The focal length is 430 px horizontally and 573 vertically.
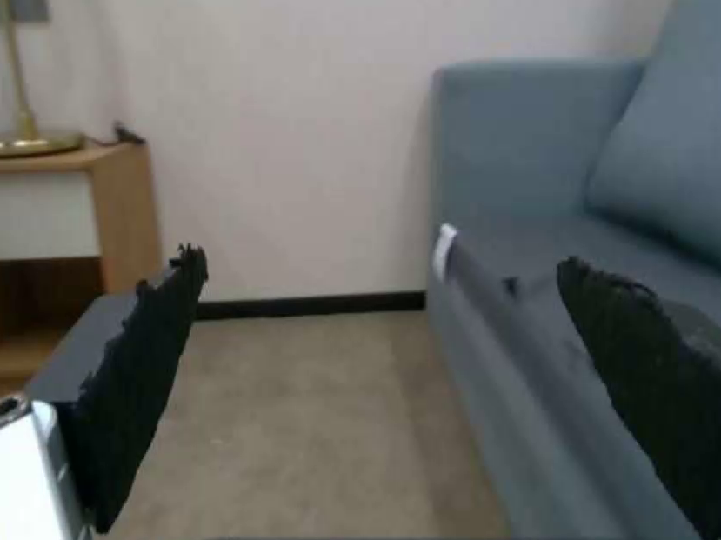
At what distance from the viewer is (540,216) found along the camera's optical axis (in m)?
1.098

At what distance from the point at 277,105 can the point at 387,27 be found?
1.161 ft

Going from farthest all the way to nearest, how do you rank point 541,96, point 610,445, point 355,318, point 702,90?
point 355,318 → point 541,96 → point 702,90 → point 610,445

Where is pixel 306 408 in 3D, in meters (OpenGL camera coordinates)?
(-0.128, -0.244, -0.993)

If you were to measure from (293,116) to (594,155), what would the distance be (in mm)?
821

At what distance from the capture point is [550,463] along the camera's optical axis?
1.793 feet

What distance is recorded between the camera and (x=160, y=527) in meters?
0.725

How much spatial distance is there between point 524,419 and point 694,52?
74.6 cm

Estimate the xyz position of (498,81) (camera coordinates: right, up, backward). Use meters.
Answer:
(0.356, 0.366, -1.099)

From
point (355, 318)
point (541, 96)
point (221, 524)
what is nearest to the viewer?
point (221, 524)

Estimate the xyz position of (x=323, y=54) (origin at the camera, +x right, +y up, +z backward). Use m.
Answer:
(-0.107, 0.458, -1.186)

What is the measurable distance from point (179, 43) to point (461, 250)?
0.874 metres

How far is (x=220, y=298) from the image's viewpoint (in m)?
1.318

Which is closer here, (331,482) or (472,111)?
(331,482)

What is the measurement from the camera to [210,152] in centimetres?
121.7

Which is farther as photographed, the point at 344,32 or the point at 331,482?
the point at 344,32

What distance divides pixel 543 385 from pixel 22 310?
1.334 m

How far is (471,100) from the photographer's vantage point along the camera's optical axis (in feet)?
3.622

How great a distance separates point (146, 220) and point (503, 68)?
1.013 m

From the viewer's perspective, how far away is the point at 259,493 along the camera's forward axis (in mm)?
791

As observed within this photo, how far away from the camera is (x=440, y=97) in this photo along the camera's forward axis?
1133 millimetres

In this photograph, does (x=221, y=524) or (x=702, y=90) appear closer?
(x=221, y=524)

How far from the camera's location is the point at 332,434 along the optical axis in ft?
3.033
